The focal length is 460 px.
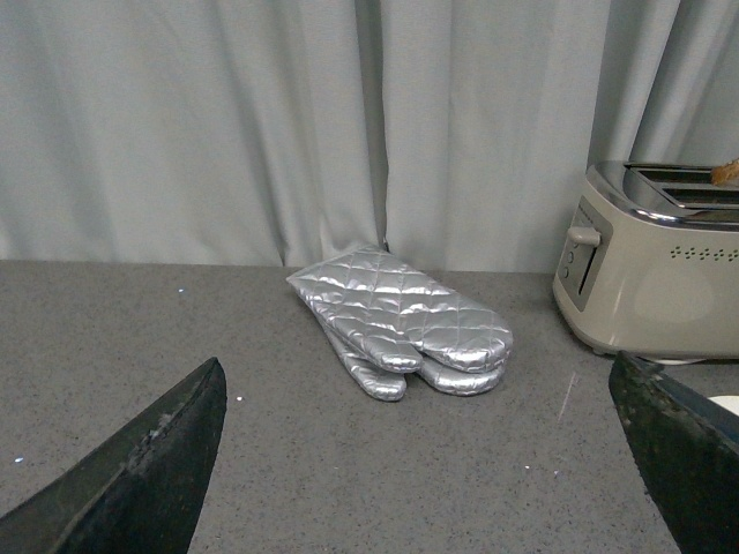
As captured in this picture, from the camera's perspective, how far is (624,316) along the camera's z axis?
490 millimetres

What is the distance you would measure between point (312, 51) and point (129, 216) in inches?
13.68

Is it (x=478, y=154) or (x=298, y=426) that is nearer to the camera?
(x=298, y=426)

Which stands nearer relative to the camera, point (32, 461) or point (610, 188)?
point (32, 461)

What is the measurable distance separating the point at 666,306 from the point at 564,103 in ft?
0.850

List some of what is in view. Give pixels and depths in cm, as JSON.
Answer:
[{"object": "mitt", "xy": [400, 317], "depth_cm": 53.9}, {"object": "bench", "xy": [345, 461], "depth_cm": 40.7}]

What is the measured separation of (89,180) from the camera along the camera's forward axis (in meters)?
0.620

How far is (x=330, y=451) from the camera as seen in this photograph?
0.415 metres

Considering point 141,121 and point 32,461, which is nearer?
point 32,461

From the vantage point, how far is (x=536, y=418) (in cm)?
45.5

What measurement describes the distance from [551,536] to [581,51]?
0.491 m

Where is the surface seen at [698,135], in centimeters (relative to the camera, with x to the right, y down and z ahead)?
(43.8, -19.8, 60.8)

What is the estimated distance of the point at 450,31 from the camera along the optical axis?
0.502 m

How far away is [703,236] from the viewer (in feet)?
1.386

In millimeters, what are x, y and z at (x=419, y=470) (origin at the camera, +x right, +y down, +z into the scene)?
(44, 163, 401)

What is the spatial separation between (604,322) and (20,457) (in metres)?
0.584

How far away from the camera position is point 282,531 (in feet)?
1.153

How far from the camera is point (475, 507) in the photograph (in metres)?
0.373
